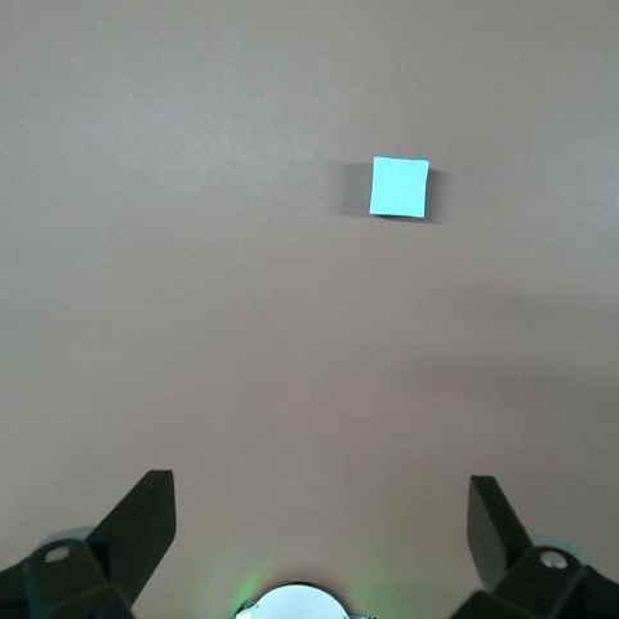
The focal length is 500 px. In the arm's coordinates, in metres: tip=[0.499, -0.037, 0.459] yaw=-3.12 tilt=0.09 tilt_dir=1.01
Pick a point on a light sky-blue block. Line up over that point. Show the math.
Light sky-blue block: pixel (399, 179)
Spot straight below the gripper: (363, 305)
Error right in the picture ≈ 0.042 m
Error up in the picture ≈ 0.143 m
Picture right, in the arm's axes = (cos(yaw), sin(yaw)) = (cos(-3.12), sin(-3.12)) = (-1.000, -0.022)
Picture up, in the arm's axes = (-sin(yaw), cos(yaw)) = (0.022, -1.000)
Move = error right × picture right + error up × picture up = 0.042 × (-1.000, -0.022) + 0.143 × (0.022, -1.000) = (-0.039, -0.144) m
Target = tip + move = (0.499, -0.037) + (-0.039, -0.144) = (0.460, -0.181) m
Distance to move = √((-0.039)² + (-0.144)²) = 0.149 m
Lined up before moving (within 0.02 m)? 0.149 ≥ 0.02, so no
